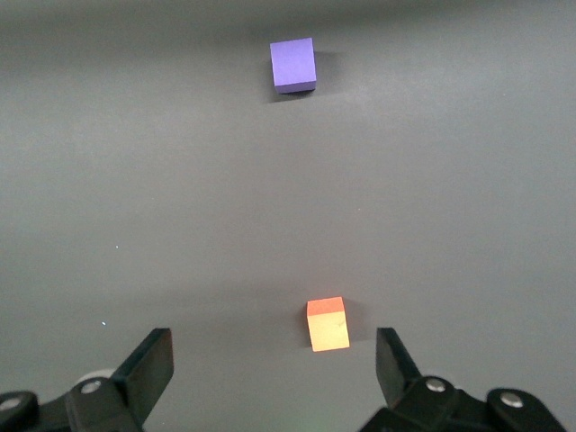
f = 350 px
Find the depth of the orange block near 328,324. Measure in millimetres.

Around 577 mm.

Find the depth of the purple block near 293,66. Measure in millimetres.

Around 515 mm.

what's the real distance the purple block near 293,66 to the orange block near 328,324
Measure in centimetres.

Close to 41.1 cm.

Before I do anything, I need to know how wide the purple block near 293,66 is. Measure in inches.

The purple block near 293,66: about 2.6 in.

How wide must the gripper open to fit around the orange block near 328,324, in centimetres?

Just about 6.4 cm.

